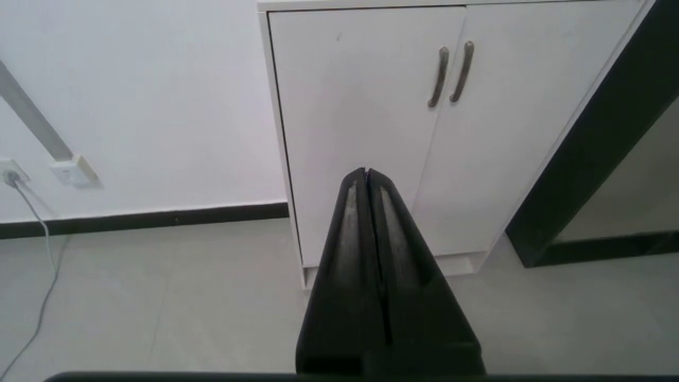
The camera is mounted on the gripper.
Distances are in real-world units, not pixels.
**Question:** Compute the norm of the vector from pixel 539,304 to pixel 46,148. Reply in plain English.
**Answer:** Pixel 46,148 lies at a distance from pixel 539,304 of about 156.8 cm.

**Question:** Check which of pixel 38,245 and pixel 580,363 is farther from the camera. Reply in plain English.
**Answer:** Between pixel 38,245 and pixel 580,363, the object deeper in the scene is pixel 38,245.

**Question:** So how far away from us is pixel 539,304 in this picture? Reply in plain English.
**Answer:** From the viewpoint of this photo, pixel 539,304 is 114.7 cm away.

